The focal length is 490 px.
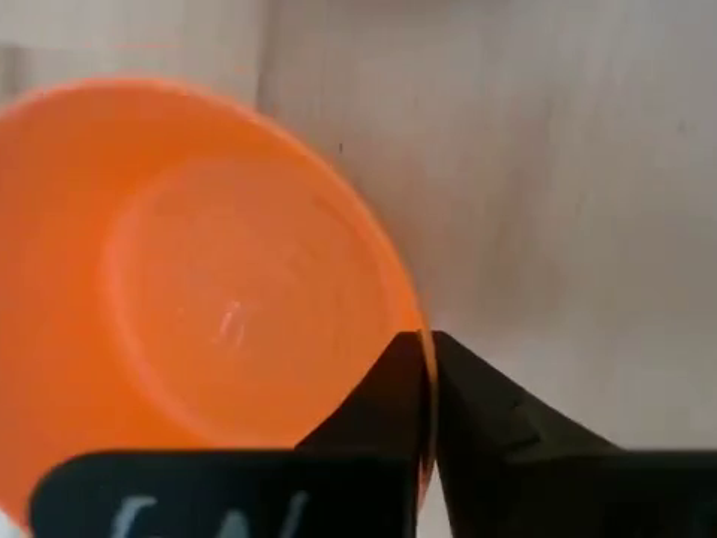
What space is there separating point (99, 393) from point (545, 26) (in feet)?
0.49

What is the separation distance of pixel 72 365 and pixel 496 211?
12.2 cm

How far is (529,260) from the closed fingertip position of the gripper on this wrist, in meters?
0.04

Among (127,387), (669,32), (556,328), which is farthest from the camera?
(127,387)

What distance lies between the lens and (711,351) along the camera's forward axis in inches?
4.55

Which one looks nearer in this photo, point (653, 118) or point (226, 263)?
point (653, 118)

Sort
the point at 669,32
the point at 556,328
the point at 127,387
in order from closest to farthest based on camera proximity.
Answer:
the point at 669,32 < the point at 556,328 < the point at 127,387

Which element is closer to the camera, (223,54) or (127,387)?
(223,54)

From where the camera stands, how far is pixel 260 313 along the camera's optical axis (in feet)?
0.44

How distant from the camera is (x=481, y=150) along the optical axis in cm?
11.5

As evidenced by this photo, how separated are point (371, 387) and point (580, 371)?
74 millimetres

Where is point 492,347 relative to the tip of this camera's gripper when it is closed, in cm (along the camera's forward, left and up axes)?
(1.9, -2.0, -0.1)

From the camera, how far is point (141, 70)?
129 mm

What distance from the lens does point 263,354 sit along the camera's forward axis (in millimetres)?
139

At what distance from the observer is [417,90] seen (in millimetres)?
115

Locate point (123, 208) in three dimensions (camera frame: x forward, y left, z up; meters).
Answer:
(0.132, 0.063, 0.016)

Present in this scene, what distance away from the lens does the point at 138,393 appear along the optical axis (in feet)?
0.48

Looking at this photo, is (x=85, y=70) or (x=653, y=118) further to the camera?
(x=85, y=70)

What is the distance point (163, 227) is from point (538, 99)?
0.10 meters

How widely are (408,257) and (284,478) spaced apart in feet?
0.31

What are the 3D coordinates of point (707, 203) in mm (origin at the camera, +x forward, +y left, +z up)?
(108, -81, 15)

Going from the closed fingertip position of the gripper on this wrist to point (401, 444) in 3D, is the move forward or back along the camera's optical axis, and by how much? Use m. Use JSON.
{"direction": "back", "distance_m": 0.049}

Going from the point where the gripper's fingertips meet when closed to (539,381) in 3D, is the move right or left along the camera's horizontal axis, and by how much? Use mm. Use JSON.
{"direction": "right", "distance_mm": 33}

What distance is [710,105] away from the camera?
0.10 meters

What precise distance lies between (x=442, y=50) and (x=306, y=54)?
3.3 cm

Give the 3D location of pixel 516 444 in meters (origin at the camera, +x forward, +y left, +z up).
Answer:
(0.059, -0.020, -0.022)

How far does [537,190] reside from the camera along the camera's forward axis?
115 mm
